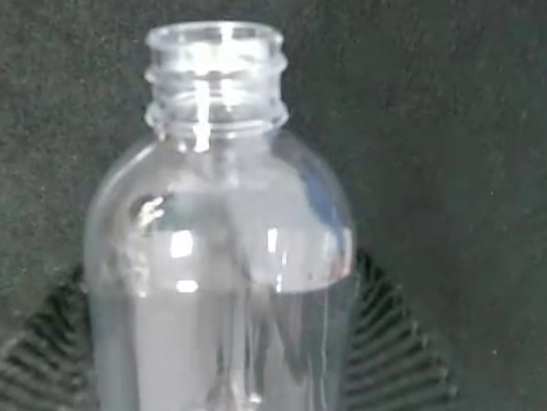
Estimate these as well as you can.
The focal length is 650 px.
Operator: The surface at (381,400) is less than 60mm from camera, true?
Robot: no
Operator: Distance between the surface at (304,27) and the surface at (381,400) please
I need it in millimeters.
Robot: Somewhere around 114mm.
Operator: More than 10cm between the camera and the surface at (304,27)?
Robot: yes
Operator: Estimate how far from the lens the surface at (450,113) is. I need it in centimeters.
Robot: Looks like 19.1cm.
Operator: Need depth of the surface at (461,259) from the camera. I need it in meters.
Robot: Depth: 0.202m.
